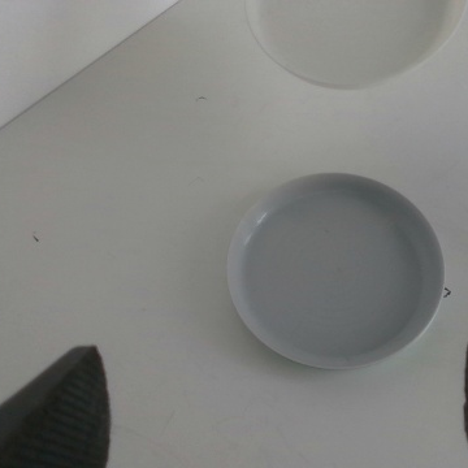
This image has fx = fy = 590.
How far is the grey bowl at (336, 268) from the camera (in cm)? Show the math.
Actual span ~ 18.0 cm
Edge pixels: (249, 329), (422, 213)
Span in the image = sqrt((422 - 249)**2 + (329 - 213)**2) = 208 px
Distance from the camera = focal length * actual span / span in the image = 590 * 18.0 / 208 = 51.1 cm
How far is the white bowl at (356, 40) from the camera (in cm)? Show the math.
Actual span ~ 15.8 cm
Edge pixels: (260, 44), (442, 44)
Span in the image = 442 - 260 = 182 px
Distance from the camera = focal length * actual span / span in the image = 590 * 15.8 / 182 = 51.2 cm
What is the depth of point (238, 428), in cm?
46.0
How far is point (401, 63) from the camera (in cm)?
51.5
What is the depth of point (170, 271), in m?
0.55
